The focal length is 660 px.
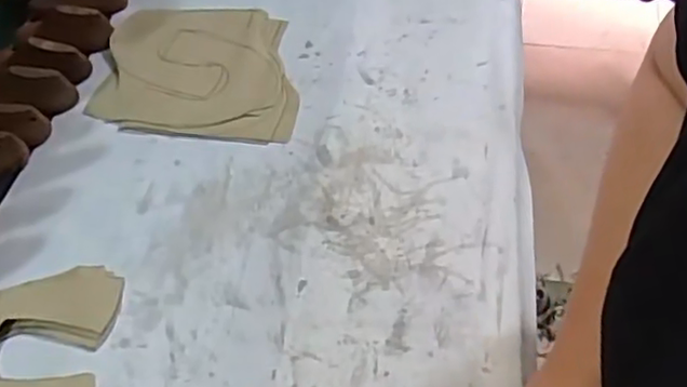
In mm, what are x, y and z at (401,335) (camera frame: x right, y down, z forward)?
(53, 125, 606)

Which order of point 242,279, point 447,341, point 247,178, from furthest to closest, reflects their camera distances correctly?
point 247,178
point 242,279
point 447,341

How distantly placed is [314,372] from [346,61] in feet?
1.28

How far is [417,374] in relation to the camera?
0.58 metres

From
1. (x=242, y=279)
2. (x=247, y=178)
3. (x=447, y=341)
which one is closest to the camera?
(x=447, y=341)

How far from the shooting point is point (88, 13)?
0.86 m

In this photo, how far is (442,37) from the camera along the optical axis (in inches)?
32.50

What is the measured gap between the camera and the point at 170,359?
2.067 feet

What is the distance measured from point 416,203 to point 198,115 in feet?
0.94

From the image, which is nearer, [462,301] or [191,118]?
[462,301]

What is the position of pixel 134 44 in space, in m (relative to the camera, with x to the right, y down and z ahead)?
(-0.274, -0.197, 0.877)

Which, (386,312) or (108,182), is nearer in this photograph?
(386,312)

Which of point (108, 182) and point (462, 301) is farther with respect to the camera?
point (108, 182)

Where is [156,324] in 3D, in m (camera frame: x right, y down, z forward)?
(-0.172, 0.120, 0.651)

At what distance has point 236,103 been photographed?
0.79 meters

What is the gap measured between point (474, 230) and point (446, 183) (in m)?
0.07

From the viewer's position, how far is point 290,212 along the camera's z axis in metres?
0.70

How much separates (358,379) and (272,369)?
7.7 centimetres

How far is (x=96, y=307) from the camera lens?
0.67 m

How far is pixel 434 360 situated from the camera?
1.922 feet

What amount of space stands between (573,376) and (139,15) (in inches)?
29.29

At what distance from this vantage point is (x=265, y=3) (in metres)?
0.90

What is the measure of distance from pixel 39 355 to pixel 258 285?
20.1cm
